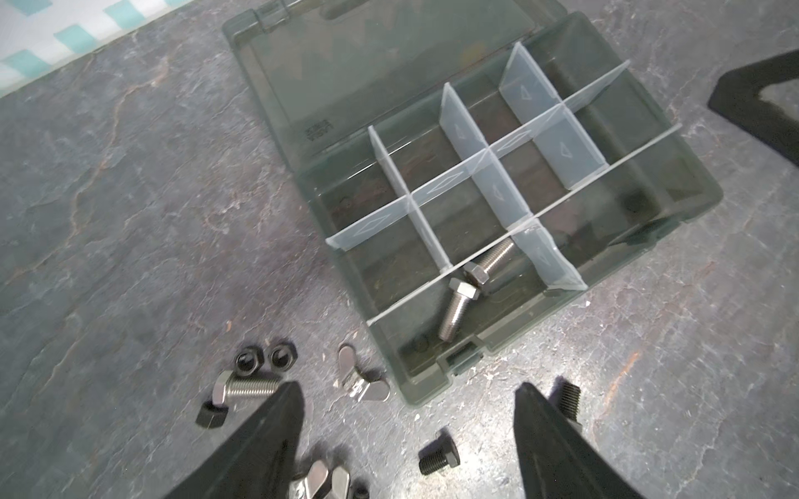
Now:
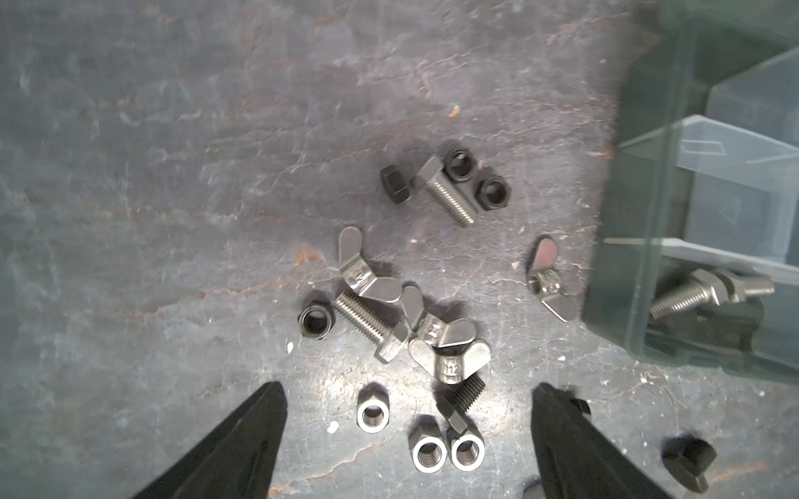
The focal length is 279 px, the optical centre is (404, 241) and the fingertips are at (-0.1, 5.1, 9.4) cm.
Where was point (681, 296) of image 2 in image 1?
[452, 310]
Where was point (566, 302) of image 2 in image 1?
[378, 385]
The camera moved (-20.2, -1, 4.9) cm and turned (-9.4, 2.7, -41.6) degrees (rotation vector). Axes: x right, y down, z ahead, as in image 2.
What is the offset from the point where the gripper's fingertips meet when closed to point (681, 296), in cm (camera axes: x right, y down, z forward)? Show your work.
Same point in image 1: (452, 310)
Lens distortion: small
Corrected for the turn = (452, 310) rotated by (9.4, -2.7, 41.6) degrees = (398, 276)
Disparity in x = 398 - 681 = -283 px
Pixels from centre = 398 - 404 = -6 px
Depth = (focal length × move right - pixels from centre × move ahead) / disparity = (279 × (-20.2) - (-6) × 4.9) / (-283) = (-5635.8 - (-29.4)) / (-283) = -5606.4 / (-283) = 19.8 cm
Right of the camera ≈ 19.7 cm
Down from the camera ≈ 3.7 cm
From the fingertips = (right, down, depth) - fingertips = (19.7, 3.7, 19.8) - (-0.1, 5.1, 9.4) = (19.8, -1.4, 10.4) cm
Between the fingers? no
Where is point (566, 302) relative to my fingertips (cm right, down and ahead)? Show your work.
Same point in image 1: (378, 385)
Lens distortion: small
Corrected for the turn = (378, 385) rotated by (9.4, -2.7, 41.6) degrees = (298, 282)
Disparity in x = 298 - 566 = -268 px
Pixels from centre = 298 - 404 = -106 px
Depth = (focal length × move right - pixels from centre × move ahead) / disparity = (279 × (-20.2) - (-106) × 4.9) / (-268) = (-5635.8 - (-519.4)) / (-268) = -5116.4 / (-268) = 19.1 cm
Right of the camera ≈ 11.1 cm
Down from the camera ≈ 3.9 cm
From the fingertips = (right, down, depth) - fingertips = (11.1, 3.9, 19.1) - (-0.1, 5.1, 9.4) = (11.2, -1.2, 9.7) cm
Between the fingers? no
